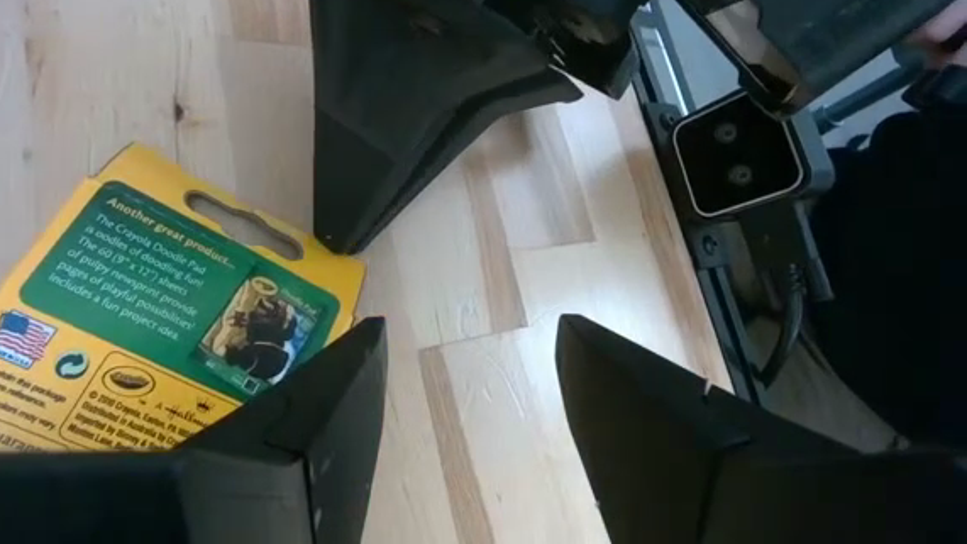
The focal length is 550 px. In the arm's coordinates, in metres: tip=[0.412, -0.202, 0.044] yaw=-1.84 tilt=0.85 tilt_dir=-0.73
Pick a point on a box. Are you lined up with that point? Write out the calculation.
Box: at (148, 321)
Spot straight below the gripper: (379, 377)
Offset right in the image ~ -0.061 m
Offset up in the image ~ 0.006 m
Image right, in the arm's axes = (cos(yaw), sin(yaw)) = (cos(-1.84), sin(-1.84)) = (-0.266, -0.964)
Image up, in the arm's axes = (-sin(yaw), cos(yaw)) = (0.964, -0.266)
Move = offset right * image right + offset up * image up = -0.061 * (-0.266, -0.964) + 0.006 * (0.964, -0.266) = (0.022, 0.057) m
Goal = tip + move = (0.412, -0.202) + (0.022, 0.057) = (0.434, -0.145) m
Length of the move = sqrt(0.022**2 + 0.057**2) = 0.061 m
Lined up (within 0.02 m)? 0.061 >= 0.02, so no
